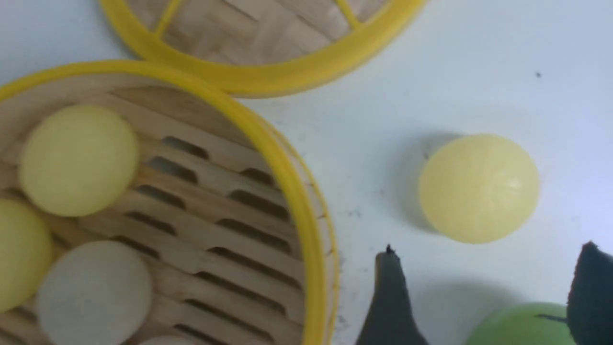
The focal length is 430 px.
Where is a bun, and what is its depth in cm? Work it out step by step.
Pixel: (479, 188)
Edges: (470, 135), (487, 242)
Apparent size = √((487 − 470)² + (242 − 135)²) = 108 px
Actual size ≈ 5.1 cm
Distance from the camera = focal length × actual size ÷ apparent size = 430 × 5.1 ÷ 108 = 20.3 cm
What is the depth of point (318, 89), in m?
0.255
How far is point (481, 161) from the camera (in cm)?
20.2
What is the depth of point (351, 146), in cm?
24.9
